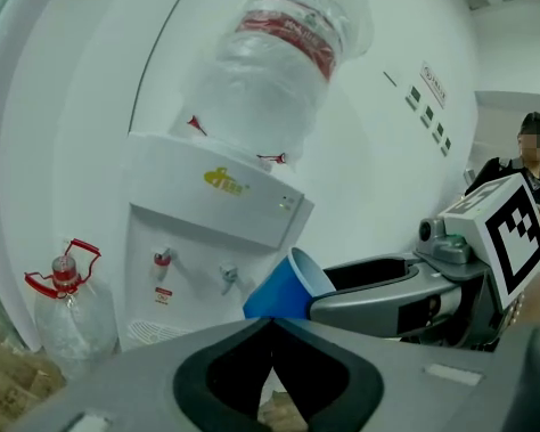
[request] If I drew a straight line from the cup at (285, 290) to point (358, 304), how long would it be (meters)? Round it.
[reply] 0.06 m
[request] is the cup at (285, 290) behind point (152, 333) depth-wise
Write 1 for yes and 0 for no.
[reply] 0
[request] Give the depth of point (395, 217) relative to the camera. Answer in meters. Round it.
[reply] 0.72 m
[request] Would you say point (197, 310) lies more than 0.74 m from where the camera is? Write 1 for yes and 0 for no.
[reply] 0
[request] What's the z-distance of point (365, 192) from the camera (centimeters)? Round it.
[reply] 63 cm
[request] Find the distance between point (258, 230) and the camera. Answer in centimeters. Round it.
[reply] 26 cm
